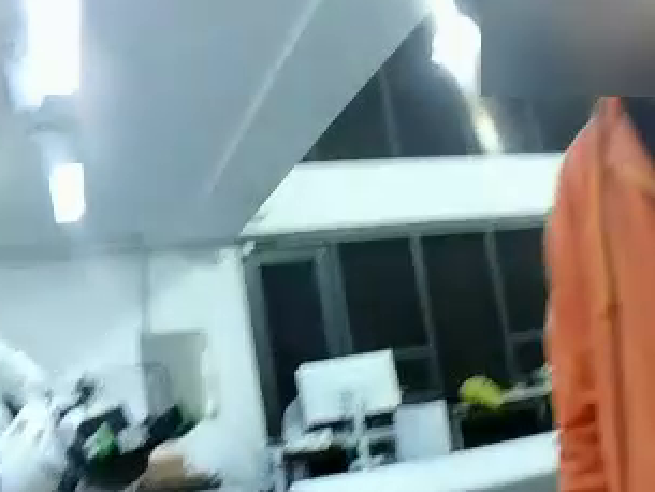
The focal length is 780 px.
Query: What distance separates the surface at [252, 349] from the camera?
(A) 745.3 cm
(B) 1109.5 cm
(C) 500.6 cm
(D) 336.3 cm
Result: C
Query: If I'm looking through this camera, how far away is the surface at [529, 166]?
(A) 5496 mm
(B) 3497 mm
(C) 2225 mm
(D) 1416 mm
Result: A
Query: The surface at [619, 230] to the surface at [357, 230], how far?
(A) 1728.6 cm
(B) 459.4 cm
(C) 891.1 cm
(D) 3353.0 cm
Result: B
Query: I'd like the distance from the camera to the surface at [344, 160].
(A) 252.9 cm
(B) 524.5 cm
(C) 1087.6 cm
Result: B
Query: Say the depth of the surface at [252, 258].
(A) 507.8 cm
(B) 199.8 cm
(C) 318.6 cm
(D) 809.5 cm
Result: A
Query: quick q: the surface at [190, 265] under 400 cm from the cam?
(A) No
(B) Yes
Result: A
